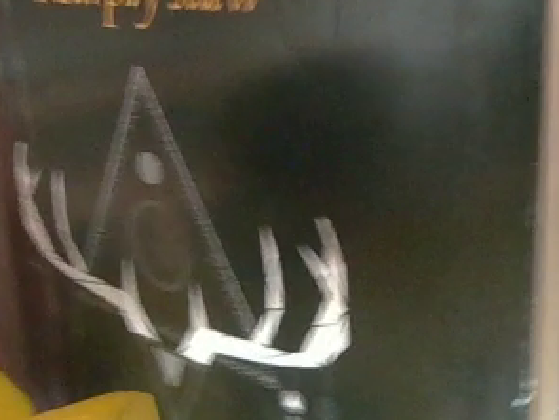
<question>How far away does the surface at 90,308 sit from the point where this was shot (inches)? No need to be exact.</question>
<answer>It's about 6 in away.</answer>
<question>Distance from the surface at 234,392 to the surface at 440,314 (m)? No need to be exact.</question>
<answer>Best guess: 0.05 m.</answer>
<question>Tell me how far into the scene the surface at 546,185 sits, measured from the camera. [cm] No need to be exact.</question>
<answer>Roughly 8 cm.</answer>
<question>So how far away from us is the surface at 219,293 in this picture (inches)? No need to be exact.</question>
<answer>Around 5 in.</answer>
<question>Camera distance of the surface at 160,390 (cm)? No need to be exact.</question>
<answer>Around 15 cm.</answer>
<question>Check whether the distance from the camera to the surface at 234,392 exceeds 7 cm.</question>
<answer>Yes.</answer>
